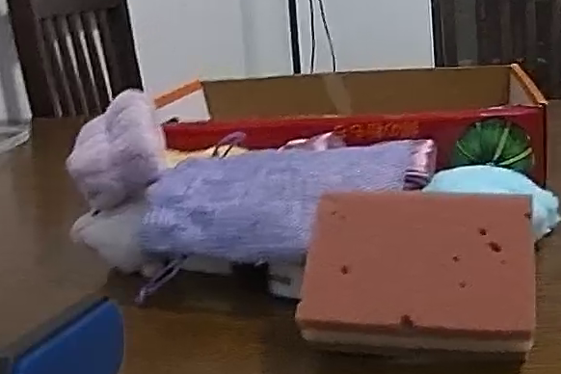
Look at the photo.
Query: With the gripper camera view in mind, would the reddish-brown sponge be narrower than 0.14 m?
Result: yes
Query: Toward the reddish-brown sponge: must the purple cap located at [117, 181] shift left or right in the frame?
Result: right
Query: To bring the lilac cloth pouch to the reddish-brown sponge, should the robot move it toward the left or the right side of the image?
Result: right
Query: I need the image direction: is the purple cap located at [117, 181] up or down from the reddish-brown sponge in this shot?
Result: up
Query: To get the reddish-brown sponge onto the lilac cloth pouch, is the required image direction down or up?
Result: up
